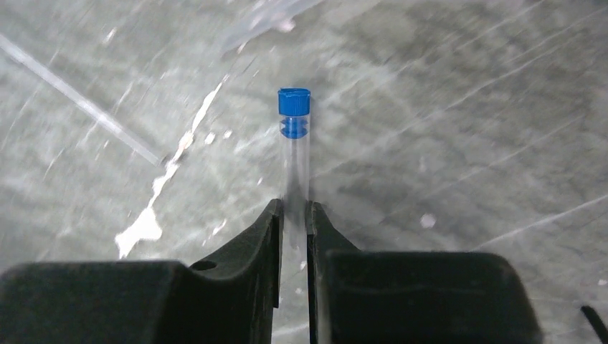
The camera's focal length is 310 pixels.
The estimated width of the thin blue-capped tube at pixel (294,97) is 1.2 cm.
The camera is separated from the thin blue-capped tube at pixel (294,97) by 12.5 cm.
